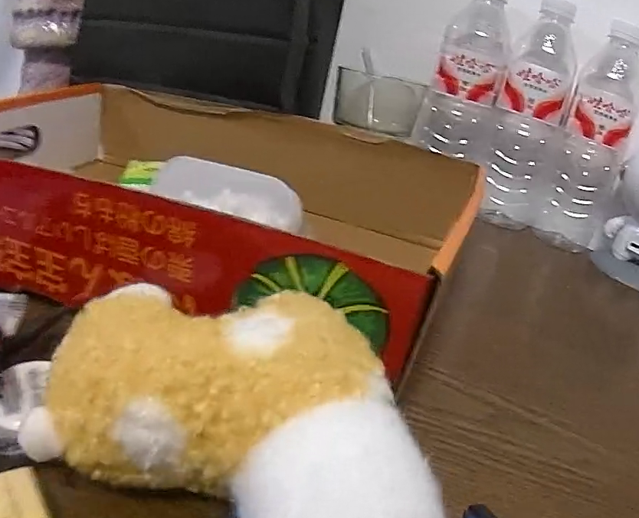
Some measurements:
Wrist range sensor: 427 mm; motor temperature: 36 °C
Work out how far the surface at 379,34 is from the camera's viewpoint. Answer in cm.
56.0
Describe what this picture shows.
A fluffy yellow and white plush item is in front of an open red cardboard box on a dark wooden table, with labelled plastic bottles and a glass behind it.
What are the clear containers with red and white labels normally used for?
Holding drinking water
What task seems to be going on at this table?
Handling a fluffy plush item near a box
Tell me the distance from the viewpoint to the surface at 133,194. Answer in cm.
20.8
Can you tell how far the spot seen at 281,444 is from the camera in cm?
12.6
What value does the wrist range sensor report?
The wrist range sensor reports 427 mm.
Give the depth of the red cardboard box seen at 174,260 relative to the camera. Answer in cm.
21.2
